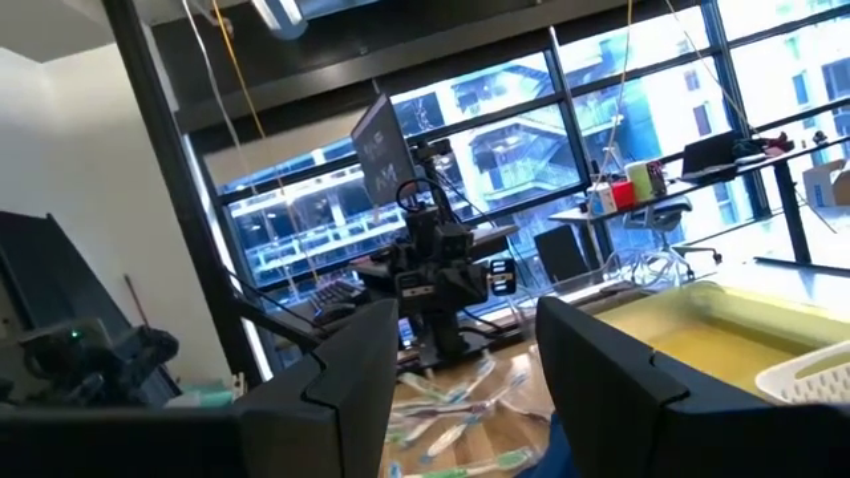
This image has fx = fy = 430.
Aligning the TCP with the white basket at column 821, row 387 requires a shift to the right.
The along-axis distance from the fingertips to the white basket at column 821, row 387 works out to 17.7 cm.
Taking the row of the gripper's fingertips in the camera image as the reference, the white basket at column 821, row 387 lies below it.
